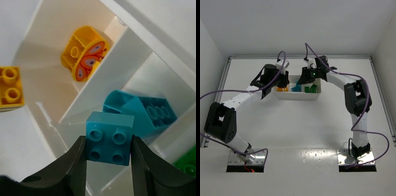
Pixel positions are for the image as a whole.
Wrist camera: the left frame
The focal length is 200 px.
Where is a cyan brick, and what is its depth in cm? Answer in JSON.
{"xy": [109, 136], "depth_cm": 13.1}
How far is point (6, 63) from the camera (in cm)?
42.4
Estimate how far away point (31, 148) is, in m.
0.374
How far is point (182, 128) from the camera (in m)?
0.205
